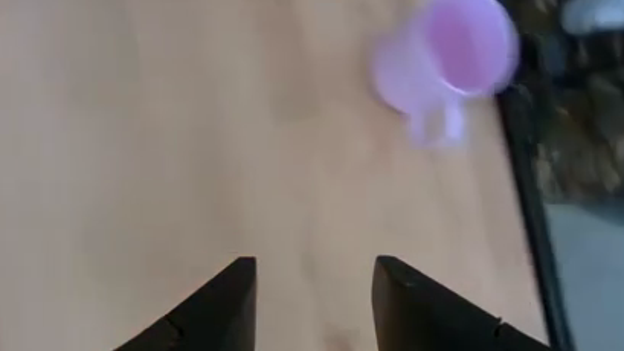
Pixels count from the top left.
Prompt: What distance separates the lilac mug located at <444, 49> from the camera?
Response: 45.2 centimeters

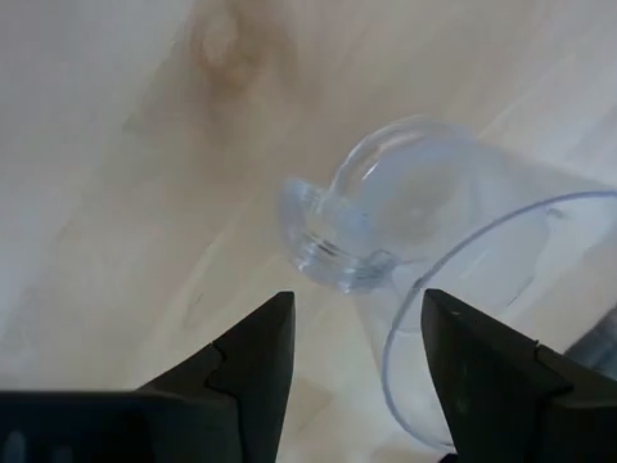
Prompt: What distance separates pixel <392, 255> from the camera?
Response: 18.5 centimeters

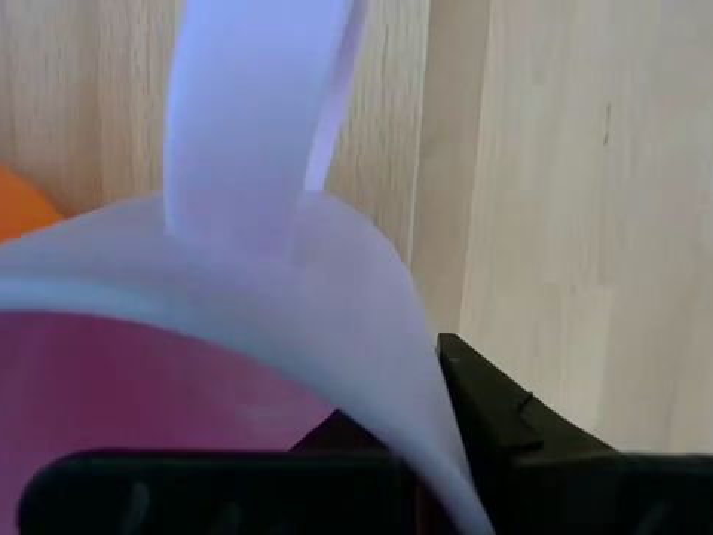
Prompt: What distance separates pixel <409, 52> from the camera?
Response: 28.4 centimeters

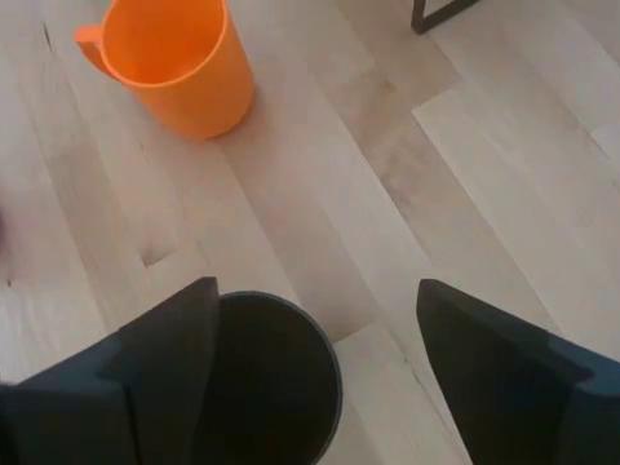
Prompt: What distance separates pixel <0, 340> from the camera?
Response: 31.0 centimeters

